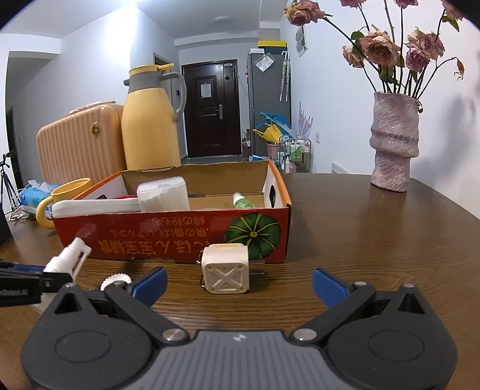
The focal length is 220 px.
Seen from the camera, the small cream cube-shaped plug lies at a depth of 8 inches.
